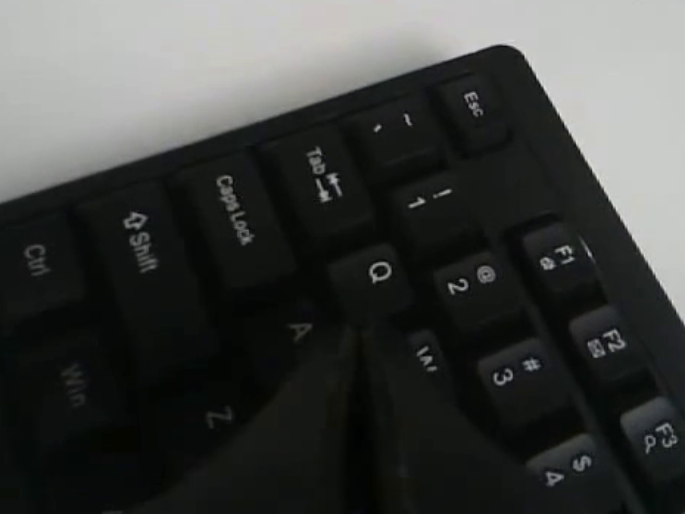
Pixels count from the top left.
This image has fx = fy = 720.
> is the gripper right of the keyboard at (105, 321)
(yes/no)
Yes
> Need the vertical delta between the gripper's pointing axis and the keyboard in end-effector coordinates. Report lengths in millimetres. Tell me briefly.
That's 7 millimeters up, gripper frame.
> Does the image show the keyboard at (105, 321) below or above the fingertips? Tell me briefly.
In the image, the keyboard at (105, 321) is above the fingertips.
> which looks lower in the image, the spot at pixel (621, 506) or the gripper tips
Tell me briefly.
In the image, the spot at pixel (621, 506) appears lower than the gripper tips.
